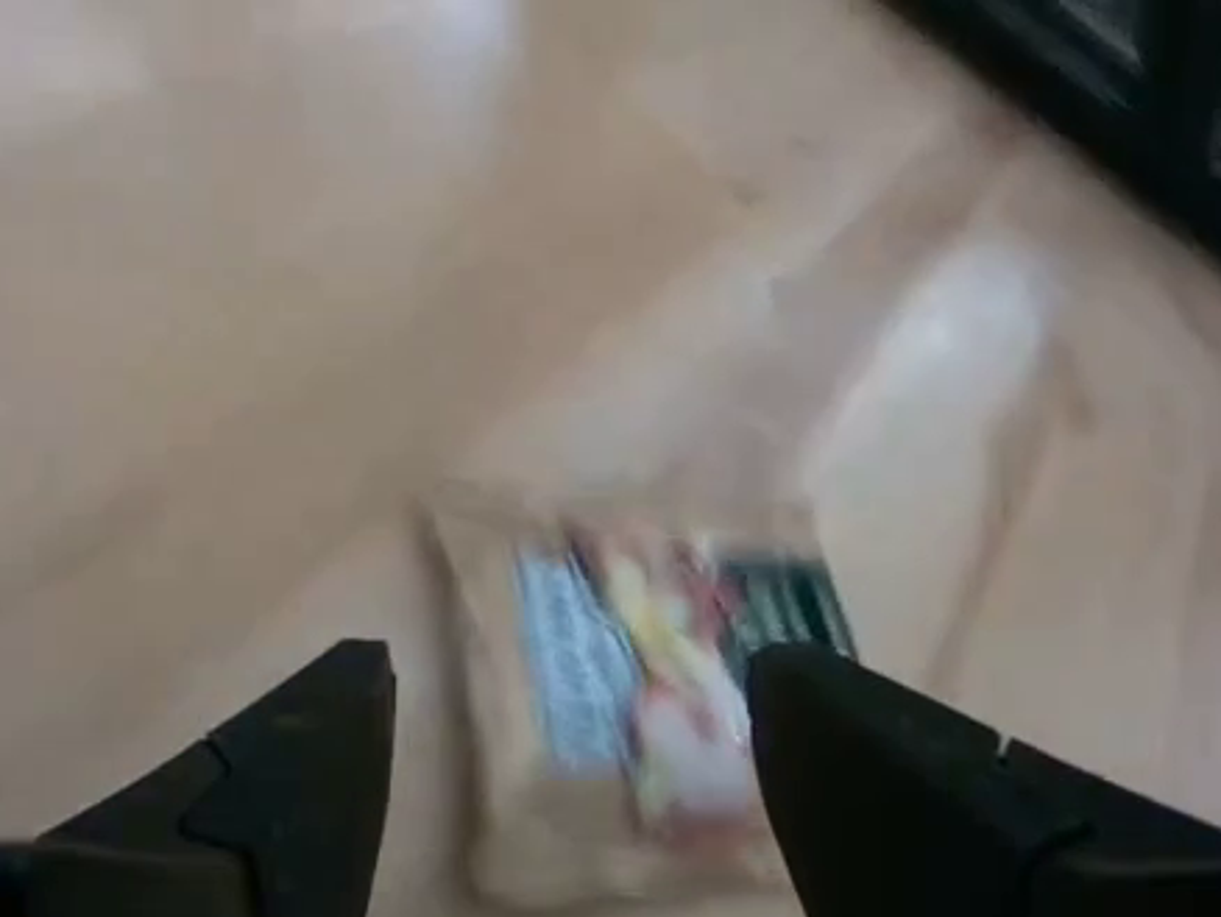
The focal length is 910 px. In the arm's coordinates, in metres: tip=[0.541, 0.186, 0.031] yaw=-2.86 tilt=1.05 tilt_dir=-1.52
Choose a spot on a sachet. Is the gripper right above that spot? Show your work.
Sachet: pixel (648, 700)
Where the gripper would land: (506, 726)
Gap right in the image ≈ 0.023 m
Gap up in the image ≈ 0.007 m
Image right, in the arm's axes = (cos(yaw), sin(yaw)) = (cos(-2.86), sin(-2.86)) = (-0.961, -0.278)
Image up, in the arm's axes = (-sin(yaw), cos(yaw)) = (0.278, -0.961)
Move = gap right · image right + gap up · image up = 0.023 · (-0.961, -0.278) + 0.007 · (0.278, -0.961) = (-0.020, -0.013) m
Goal = tip + move = (0.541, 0.186) + (-0.020, -0.013) = (0.521, 0.173) m
Length of the move = √((-0.020)² + (-0.013)²) = 0.024 m
Lined up (within 0.02 m)? 0.024 ≥ 0.02, so no
